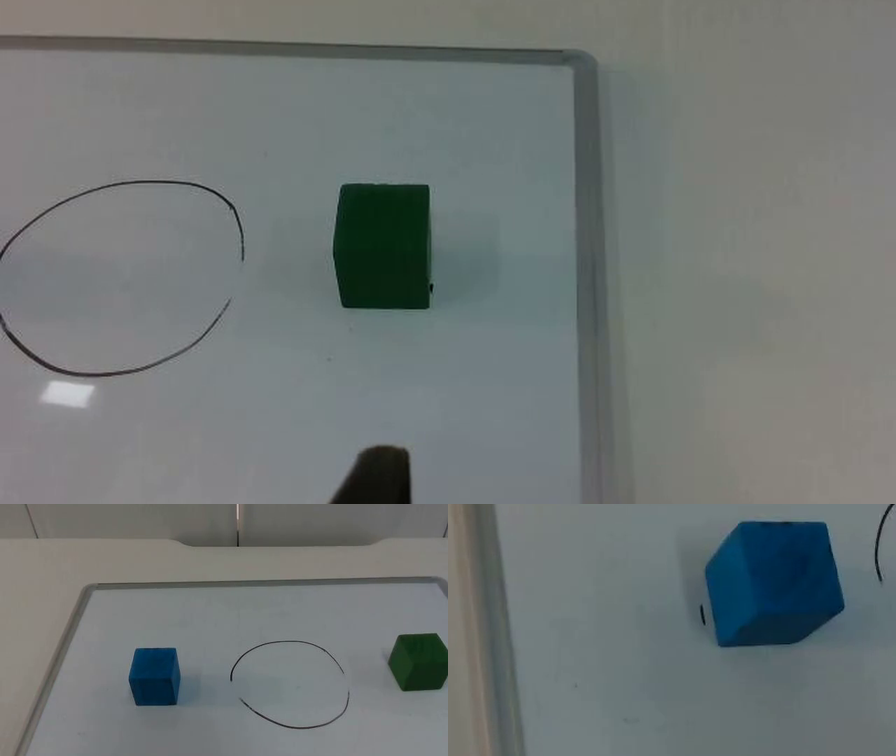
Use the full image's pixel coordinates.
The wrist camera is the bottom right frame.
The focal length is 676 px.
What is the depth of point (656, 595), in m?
0.37
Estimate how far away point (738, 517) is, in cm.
39.9
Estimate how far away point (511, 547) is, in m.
0.36
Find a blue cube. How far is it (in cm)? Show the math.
Pixel: (776, 582)
Edge pixels: (708, 593), (836, 570)
Size in pixels = sqrt((836 - 708)**2 + (593 - 570)**2) = 130 px
True size ~ 6.7 cm
Distance from the camera = focal length * true size / size in pixels = 676 * 6.7 / 130 = 34.8 cm
